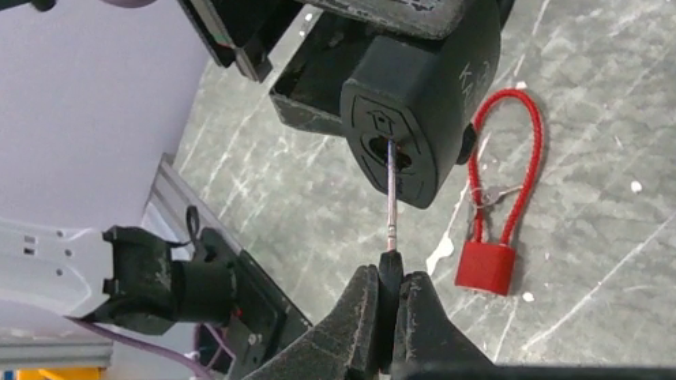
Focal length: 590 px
1. Can I get the width of the little red lock at column 485, row 258? I need it in metres. Answer in JSON.
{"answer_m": 0.035}
